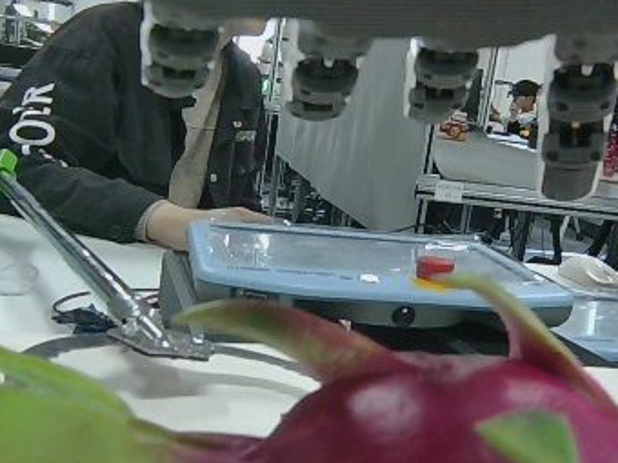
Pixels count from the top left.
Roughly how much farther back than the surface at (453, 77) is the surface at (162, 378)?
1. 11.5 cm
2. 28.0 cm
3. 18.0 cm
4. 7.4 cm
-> 2.
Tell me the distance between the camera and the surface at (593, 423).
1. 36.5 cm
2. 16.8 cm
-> 2.
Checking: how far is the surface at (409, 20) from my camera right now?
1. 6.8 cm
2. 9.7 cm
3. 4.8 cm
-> 2.
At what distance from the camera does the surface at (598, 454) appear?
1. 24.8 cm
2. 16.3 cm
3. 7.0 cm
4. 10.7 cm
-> 2.
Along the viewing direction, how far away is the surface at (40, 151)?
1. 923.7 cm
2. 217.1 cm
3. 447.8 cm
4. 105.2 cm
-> 4.
